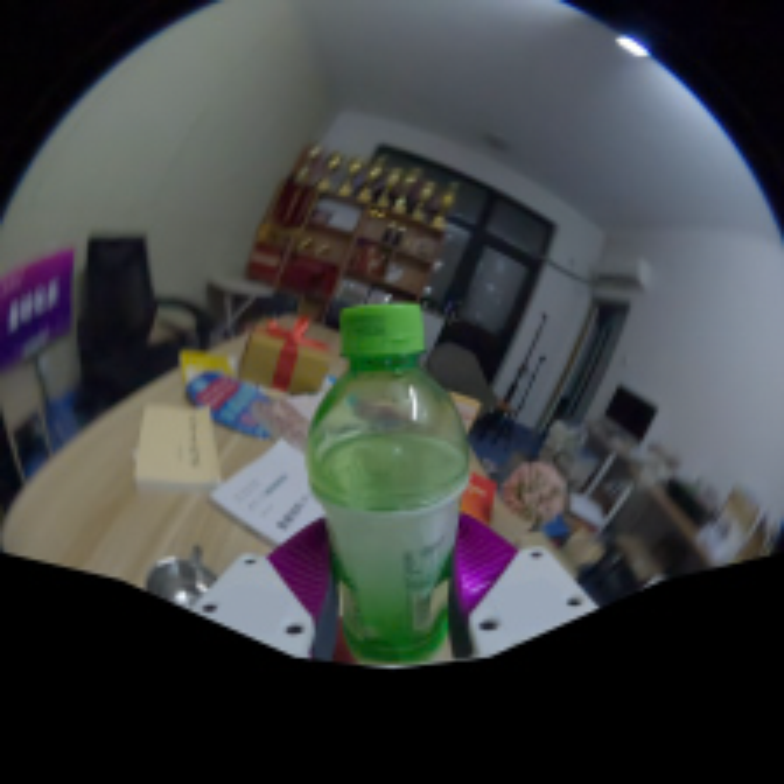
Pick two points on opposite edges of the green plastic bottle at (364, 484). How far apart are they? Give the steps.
Physical size ≈ 4.7 cm
Edge pixels: (309, 484), (463, 484)
Size in the image = 463 - 309 = 154 px
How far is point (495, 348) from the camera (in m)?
3.403
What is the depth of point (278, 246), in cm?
264.4
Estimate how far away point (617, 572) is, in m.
1.374
